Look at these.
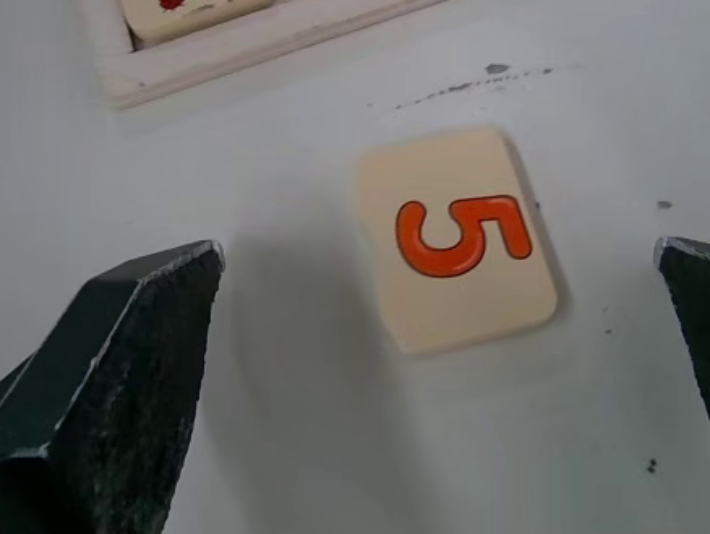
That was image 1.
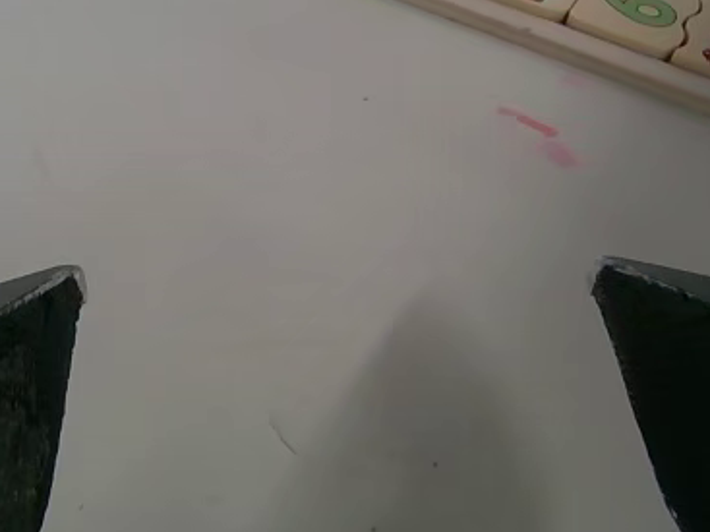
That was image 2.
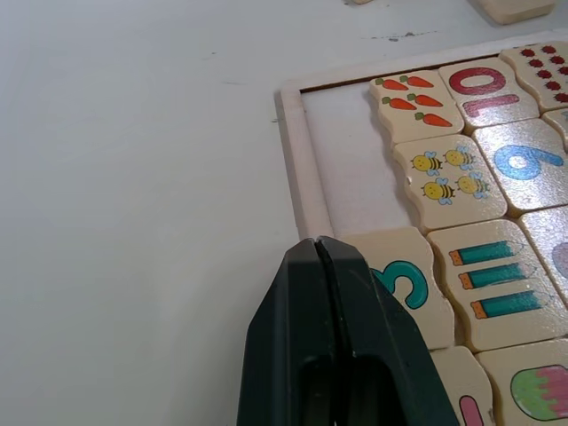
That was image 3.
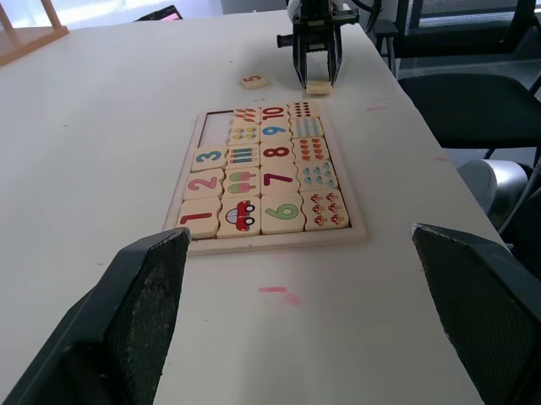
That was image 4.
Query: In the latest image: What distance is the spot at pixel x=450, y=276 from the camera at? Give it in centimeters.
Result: 8.3
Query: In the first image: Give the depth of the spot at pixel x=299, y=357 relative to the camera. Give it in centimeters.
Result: 10.1
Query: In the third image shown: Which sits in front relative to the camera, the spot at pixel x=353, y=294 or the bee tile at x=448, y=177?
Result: spot at pixel x=353, y=294
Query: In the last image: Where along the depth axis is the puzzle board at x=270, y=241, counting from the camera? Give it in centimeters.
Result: 20.7
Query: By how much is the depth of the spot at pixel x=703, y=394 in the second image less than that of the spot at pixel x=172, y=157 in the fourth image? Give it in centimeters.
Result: 21.4
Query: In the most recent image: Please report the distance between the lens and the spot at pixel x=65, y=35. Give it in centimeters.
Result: 71.9
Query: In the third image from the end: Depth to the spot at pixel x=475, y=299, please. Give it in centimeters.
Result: 14.9
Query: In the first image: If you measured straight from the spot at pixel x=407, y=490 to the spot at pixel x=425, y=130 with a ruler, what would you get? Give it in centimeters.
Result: 6.1
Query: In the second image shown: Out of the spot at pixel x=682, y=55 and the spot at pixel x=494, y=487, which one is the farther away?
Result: spot at pixel x=682, y=55
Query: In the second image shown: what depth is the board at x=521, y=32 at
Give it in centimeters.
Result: 20.5
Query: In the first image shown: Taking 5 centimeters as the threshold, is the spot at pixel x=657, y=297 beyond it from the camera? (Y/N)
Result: Y
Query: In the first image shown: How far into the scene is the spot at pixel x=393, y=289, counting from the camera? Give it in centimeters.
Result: 10.3
